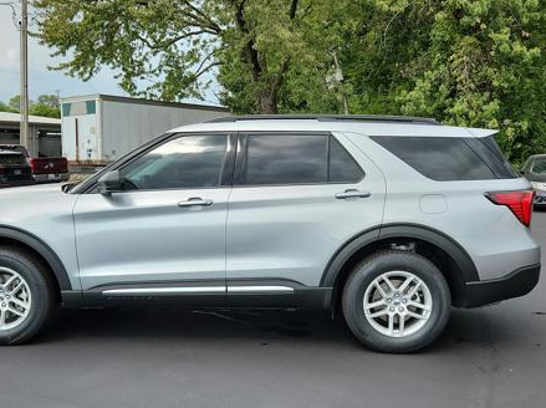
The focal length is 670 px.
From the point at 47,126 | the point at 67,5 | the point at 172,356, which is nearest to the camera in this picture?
the point at 172,356

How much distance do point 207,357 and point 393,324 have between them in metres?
1.43

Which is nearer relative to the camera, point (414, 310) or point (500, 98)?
point (414, 310)

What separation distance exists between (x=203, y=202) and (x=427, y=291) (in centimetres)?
180

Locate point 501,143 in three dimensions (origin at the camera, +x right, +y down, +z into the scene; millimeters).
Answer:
(8035, -2108, 24302)

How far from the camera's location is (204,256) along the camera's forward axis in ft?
16.6

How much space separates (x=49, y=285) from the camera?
519cm

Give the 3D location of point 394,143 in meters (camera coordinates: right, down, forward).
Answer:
(0.94, -0.46, 5.30)

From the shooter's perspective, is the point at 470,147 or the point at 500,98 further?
the point at 500,98

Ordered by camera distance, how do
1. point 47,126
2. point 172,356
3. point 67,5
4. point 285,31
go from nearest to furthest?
point 172,356
point 285,31
point 67,5
point 47,126

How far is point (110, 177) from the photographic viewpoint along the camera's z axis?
512 cm

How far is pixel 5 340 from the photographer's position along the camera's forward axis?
5.12 meters

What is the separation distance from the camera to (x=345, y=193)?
5114 millimetres

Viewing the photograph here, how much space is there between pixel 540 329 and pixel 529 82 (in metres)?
20.4

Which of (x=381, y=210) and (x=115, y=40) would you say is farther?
(x=115, y=40)

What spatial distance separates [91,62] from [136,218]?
23513 millimetres

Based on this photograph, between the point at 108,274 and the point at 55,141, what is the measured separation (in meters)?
46.8

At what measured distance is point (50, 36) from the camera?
84.4 feet

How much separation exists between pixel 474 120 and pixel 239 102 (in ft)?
72.2

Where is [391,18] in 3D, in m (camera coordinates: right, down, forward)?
(4.33, -6.84, 25.39)

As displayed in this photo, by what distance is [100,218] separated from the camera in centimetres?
510

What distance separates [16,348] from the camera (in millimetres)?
5101

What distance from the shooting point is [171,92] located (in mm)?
27225
